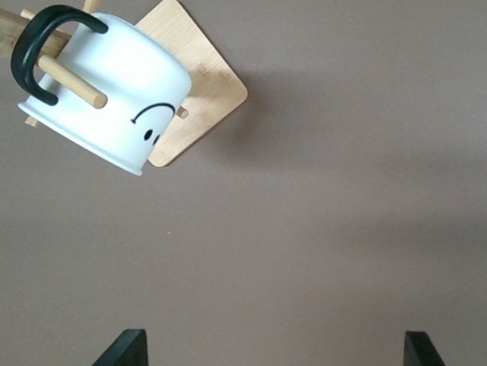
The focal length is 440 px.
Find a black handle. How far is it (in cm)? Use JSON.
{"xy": [38, 29], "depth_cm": 25.4}
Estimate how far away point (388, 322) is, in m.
0.602
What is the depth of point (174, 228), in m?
0.597
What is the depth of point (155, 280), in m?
0.608
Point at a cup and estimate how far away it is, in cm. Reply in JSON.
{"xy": [122, 61], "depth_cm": 28.8}
